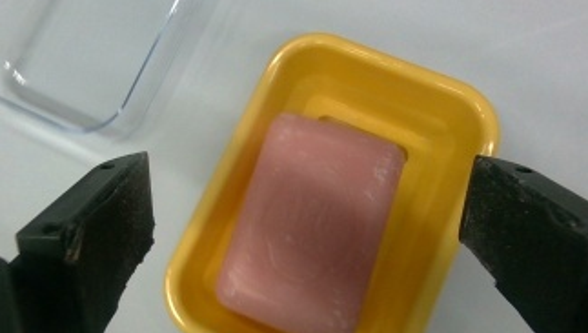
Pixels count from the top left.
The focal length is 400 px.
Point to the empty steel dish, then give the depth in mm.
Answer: not in the image
camera to the spot at (470, 141) distance pls
[mm] Number only.
Answer: 154
